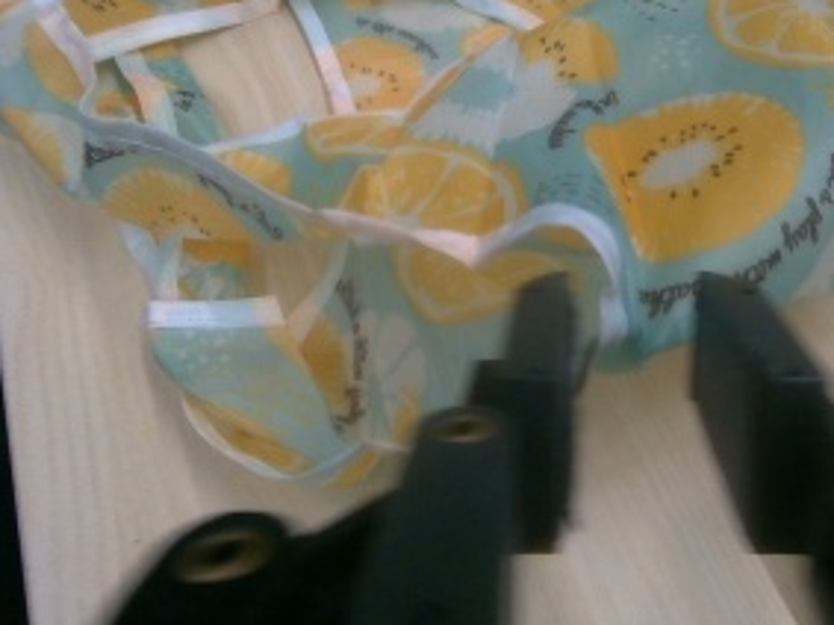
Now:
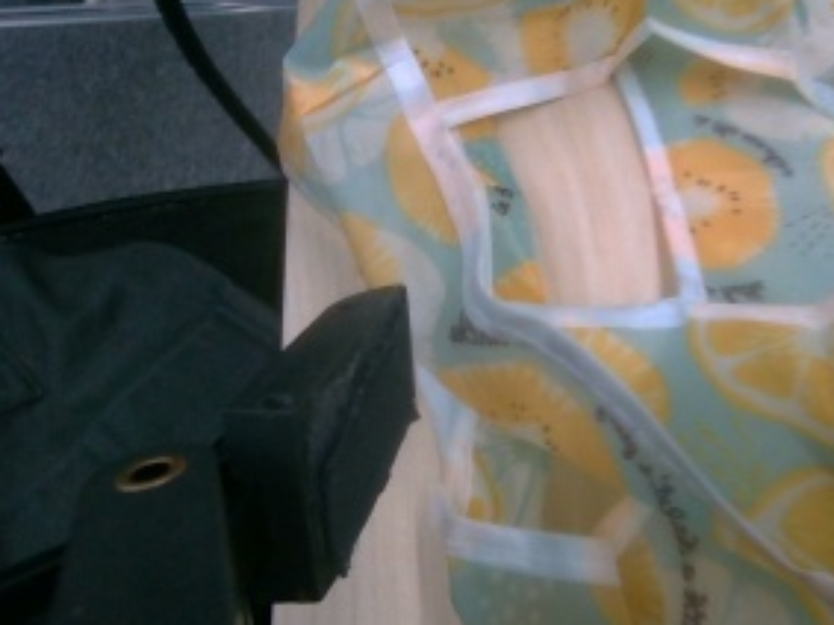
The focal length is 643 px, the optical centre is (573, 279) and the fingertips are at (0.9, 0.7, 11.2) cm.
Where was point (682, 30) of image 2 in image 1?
out of view
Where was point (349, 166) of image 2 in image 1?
out of view
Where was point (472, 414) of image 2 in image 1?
[148, 234]
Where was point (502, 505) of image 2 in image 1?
[197, 298]
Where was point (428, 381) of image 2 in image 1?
[112, 224]
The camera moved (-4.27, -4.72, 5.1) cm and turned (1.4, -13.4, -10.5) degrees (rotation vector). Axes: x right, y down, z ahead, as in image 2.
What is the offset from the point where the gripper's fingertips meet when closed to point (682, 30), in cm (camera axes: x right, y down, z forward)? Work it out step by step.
In image 1: out of view, so can't triangulate
Depth ≈ 19.5 cm
Right of the camera = (x - centre x) · depth / focal length = (682 - 573) · 19.5 / 643 = 3.3 cm
Down from the camera = (y - centre y) · depth / focal length = (30 - 279) · 19.5 / 643 = -7.6 cm
Offset = (right, down, depth) - fingertips = (3.3, -7.6, 19.5) - (0.9, 0.7, 11.2) = (2.4, -8.3, 8.3) cm
Between the fingers? no
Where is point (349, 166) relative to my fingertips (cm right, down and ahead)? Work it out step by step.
In image 1: out of view, so can't triangulate
Depth ≈ 14.4 cm
Right of the camera = (x - centre x) · depth / focal length = (349 - 573) · 14.4 / 643 = -5.0 cm
Down from the camera = (y - centre y) · depth / focal length = (166 - 279) · 14.4 / 643 = -2.5 cm
Offset = (right, down, depth) - fingertips = (-5.0, -2.5, 14.4) - (0.9, 0.7, 11.2) = (-5.9, -3.2, 3.2) cm
Between the fingers? no
